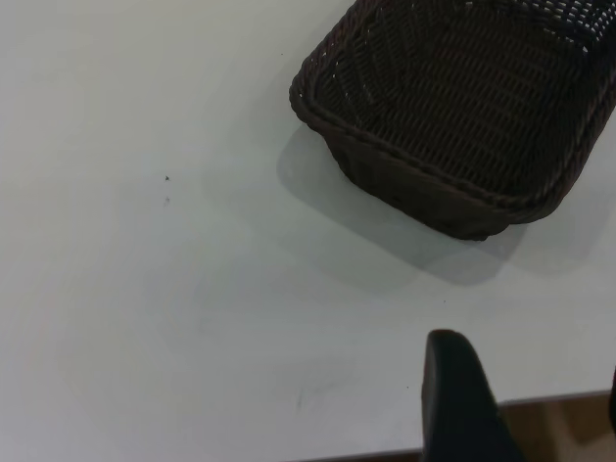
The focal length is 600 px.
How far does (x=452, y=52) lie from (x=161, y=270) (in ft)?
1.046

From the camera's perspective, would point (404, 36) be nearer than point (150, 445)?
No

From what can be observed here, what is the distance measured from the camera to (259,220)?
482 mm

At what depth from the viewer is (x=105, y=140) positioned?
51.6cm

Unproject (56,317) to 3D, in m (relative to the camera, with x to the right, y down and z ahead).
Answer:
(-0.184, 0.064, 0.445)

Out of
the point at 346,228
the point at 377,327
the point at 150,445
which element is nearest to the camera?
the point at 150,445

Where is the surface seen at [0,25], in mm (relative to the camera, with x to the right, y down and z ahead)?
(-289, -193, 573)

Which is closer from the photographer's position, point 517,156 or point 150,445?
point 150,445

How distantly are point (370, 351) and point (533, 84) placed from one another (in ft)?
0.913

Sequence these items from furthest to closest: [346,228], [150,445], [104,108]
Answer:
[104,108], [346,228], [150,445]

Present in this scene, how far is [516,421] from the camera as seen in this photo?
0.413 meters

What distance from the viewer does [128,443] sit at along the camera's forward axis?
0.405m

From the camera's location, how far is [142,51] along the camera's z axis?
0.560 meters

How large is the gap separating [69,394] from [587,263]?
0.394 metres

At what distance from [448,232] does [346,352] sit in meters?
0.125

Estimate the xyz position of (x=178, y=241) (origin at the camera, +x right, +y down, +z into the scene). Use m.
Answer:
(-0.102, 0.008, 0.473)

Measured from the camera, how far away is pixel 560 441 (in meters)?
0.408

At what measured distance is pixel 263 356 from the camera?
43.1cm

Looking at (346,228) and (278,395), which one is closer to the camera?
(278,395)

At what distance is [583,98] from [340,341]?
10.32 inches

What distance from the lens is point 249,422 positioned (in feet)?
1.349

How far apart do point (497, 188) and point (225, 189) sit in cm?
22.1

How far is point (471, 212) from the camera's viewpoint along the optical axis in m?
0.385
